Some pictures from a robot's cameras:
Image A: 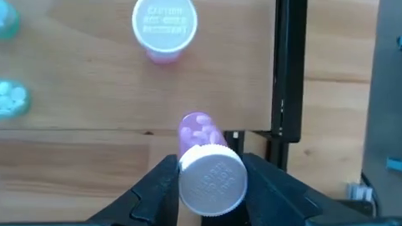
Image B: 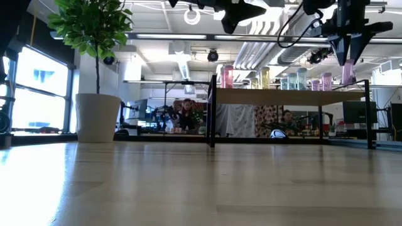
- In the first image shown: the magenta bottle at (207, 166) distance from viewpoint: 95 mm.
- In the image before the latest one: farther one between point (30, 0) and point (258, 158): Point (30, 0).
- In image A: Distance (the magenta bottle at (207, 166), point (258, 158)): 21 mm.
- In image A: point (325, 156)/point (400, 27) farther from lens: Point (400, 27).
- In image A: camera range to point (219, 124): 180 mm.
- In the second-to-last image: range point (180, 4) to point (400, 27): 1607 mm.
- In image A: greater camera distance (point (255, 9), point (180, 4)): Point (255, 9).
